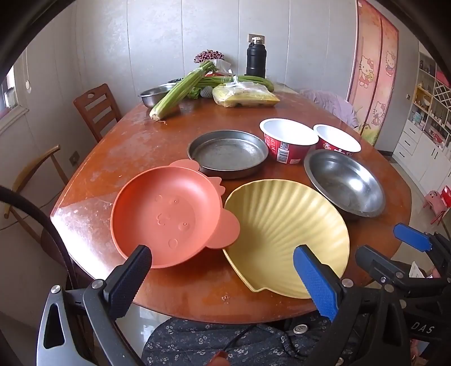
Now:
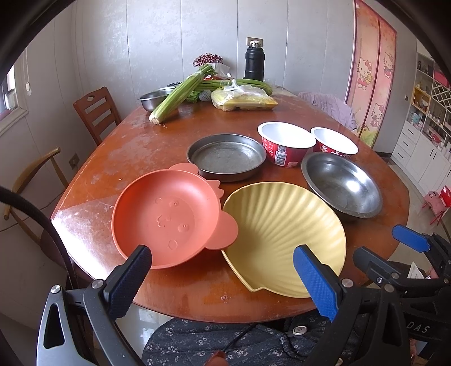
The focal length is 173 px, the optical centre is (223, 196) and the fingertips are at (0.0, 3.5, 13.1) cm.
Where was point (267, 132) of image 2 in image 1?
[269, 128]
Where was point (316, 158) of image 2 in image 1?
[319, 156]
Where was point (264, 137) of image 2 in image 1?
[266, 134]
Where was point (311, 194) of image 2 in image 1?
[314, 191]
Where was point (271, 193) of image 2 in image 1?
[274, 191]
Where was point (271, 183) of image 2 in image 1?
[273, 181]
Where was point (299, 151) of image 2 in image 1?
[301, 148]
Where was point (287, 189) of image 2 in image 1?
[290, 186]
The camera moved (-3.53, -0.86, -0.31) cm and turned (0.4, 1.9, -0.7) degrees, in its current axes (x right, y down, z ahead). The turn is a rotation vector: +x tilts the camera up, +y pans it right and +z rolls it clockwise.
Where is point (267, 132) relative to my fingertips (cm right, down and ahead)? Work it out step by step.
Same point in image 1: (269, 128)
Lens distortion: small
With the camera's turn undone = (269, 128) rotated by (-0.4, -1.9, 0.7) degrees = (264, 130)
Parallax in x = 264 − 267 = -3 px, too small to triangulate
Depth by eye ≈ 31.5 cm
Right of the camera ≈ 8.6 cm
Down from the camera ≈ -12.7 cm
Offset = (right, down, depth) − fingertips = (8.6, -12.7, 31.5) − (0.0, 3.5, 13.1) = (8.6, -16.2, 18.4) cm
Between the fingers? no
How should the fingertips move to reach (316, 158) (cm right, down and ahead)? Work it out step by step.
Same point in image 1: (319, 156)
Lens distortion: too large to triangulate
Depth by eye ≈ 25.2 cm
Right of the camera ≈ 15.4 cm
Down from the camera ≈ -6.3 cm
Offset = (right, down, depth) − fingertips = (15.4, -6.3, 25.2) − (0.0, 3.5, 13.1) = (15.4, -9.8, 12.1) cm
Between the fingers? no
